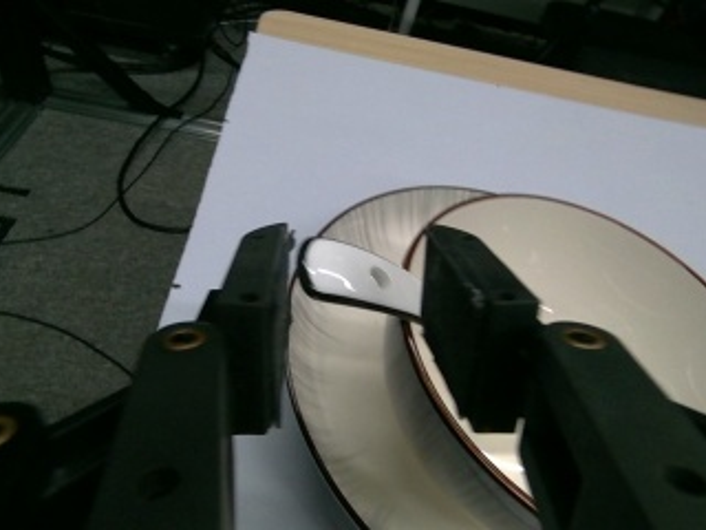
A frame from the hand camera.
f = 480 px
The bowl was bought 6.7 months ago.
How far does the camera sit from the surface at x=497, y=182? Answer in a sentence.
Looking through the camera, the surface at x=497, y=182 is about 297 mm away.
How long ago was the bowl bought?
The bowl was bought 6.7 months ago.
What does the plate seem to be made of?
Glazed ceramic
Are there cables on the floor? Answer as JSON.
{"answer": "yes"}
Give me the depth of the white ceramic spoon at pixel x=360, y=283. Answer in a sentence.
The camera depth at the white ceramic spoon at pixel x=360, y=283 is 116 mm.
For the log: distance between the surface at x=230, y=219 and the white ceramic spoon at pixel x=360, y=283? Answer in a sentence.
The real-world distance between the surface at x=230, y=219 and the white ceramic spoon at pixel x=360, y=283 is approximately 137 mm.
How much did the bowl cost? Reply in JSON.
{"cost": null, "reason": "can't tell from the photo"}
